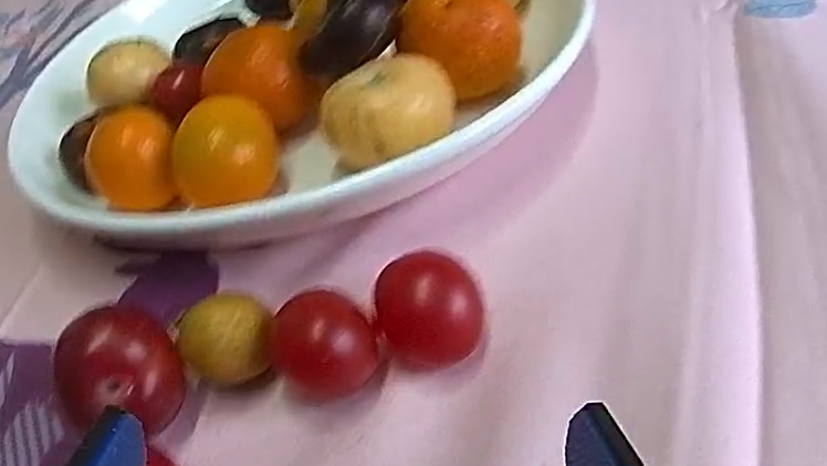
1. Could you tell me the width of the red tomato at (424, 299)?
28 millimetres.
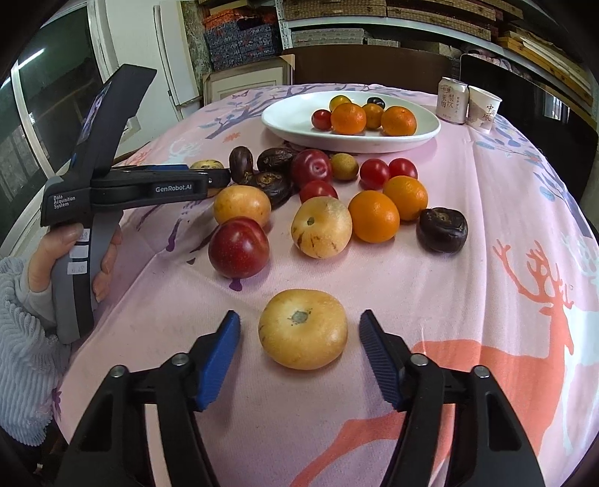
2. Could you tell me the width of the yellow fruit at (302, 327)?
42 millimetres.
